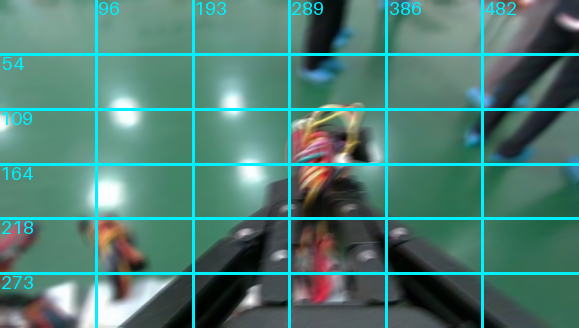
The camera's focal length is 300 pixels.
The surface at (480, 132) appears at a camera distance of 4.9 feet.
